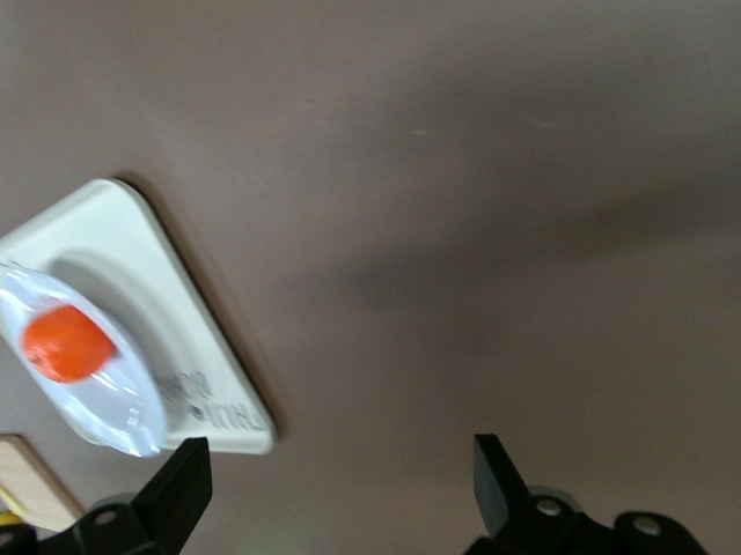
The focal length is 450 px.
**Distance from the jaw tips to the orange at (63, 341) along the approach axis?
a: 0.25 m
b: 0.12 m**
a

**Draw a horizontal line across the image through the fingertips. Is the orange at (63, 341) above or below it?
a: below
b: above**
b

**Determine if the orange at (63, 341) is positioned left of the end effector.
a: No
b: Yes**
b

